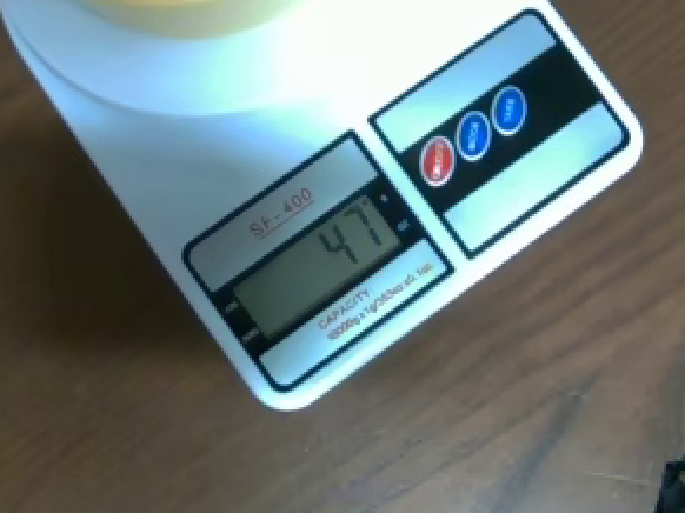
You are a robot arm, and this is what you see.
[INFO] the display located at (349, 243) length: 5.1 centimetres
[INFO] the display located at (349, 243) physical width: 1.9 centimetres
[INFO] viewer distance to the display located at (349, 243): 24.1 centimetres
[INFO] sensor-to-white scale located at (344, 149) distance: 24.3 centimetres
